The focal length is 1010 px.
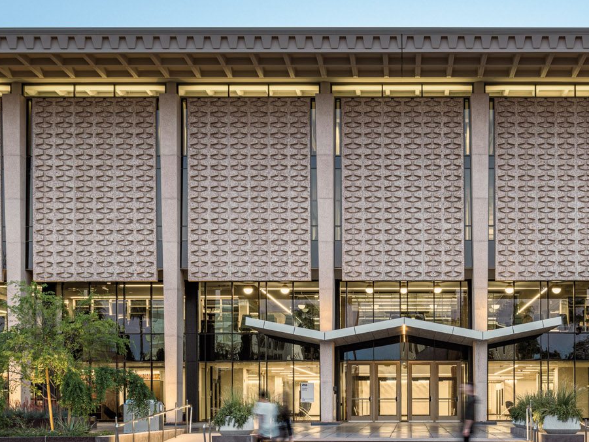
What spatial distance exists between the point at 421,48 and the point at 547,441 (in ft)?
49.6

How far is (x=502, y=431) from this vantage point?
33153 mm

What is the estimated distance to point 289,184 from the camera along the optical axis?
39.8 m

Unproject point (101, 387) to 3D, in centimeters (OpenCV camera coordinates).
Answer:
(-576, 500, 3162)

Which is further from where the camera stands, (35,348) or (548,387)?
(548,387)

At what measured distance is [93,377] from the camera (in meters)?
31.8

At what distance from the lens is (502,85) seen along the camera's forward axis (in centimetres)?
3895

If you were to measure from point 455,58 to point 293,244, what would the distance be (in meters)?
9.65

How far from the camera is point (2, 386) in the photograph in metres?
29.5

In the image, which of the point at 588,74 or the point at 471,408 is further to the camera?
the point at 588,74

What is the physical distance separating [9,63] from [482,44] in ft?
57.0

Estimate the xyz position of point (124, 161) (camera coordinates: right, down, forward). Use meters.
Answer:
(-6.58, -2.36, 40.34)

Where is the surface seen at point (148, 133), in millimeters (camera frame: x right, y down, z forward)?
(-5671, -3455, 40215)

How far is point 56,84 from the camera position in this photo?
40389 millimetres

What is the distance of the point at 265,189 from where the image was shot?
3997 centimetres

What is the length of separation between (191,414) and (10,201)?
1083cm

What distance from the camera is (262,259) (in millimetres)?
39987

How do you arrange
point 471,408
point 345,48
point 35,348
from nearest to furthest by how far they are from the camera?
point 471,408
point 35,348
point 345,48

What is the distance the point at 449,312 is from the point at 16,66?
19.0m

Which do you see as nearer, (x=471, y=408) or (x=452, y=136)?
(x=471, y=408)

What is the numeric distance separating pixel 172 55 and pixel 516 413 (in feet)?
57.1

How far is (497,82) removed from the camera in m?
38.7

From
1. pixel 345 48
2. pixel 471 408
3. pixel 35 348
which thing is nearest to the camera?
pixel 471 408
